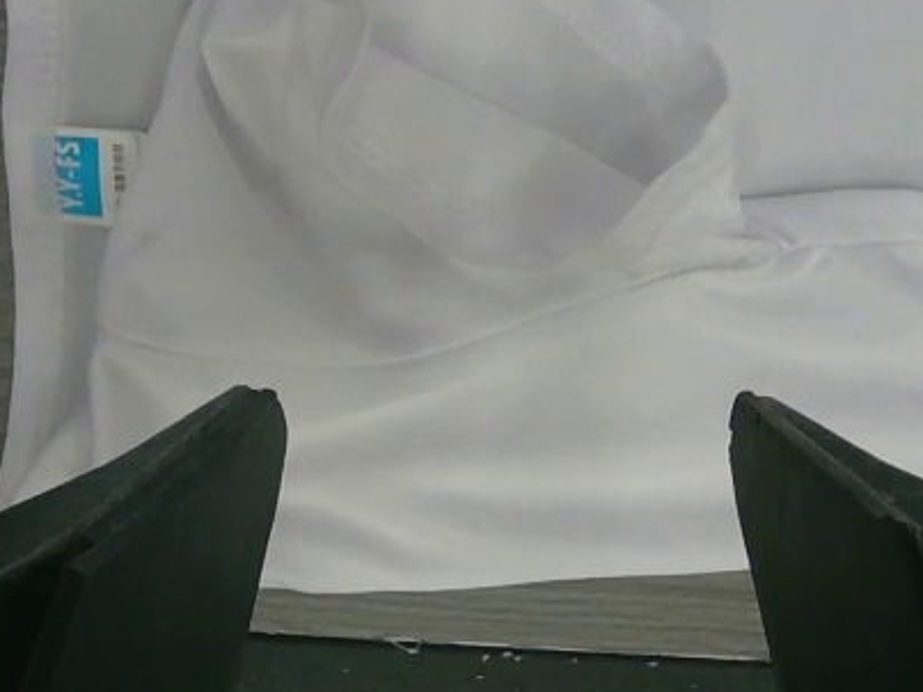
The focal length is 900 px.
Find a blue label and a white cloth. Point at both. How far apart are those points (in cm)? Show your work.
Blue label: pixel (76, 152), depth ~ 21.7 cm
White cloth: pixel (463, 28), depth ~ 23.1 cm
Offset across the image ~ 9.9 cm
Depth offset = 23.1 - 21.7 = 1.4 cm
Distance = sqrt(offset across the image**2 + depth offset**2) = sqrt(9.9**2 + 1.4**2) = 10.0 cm
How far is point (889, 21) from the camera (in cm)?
25.1
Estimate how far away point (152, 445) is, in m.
0.12
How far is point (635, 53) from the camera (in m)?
0.24
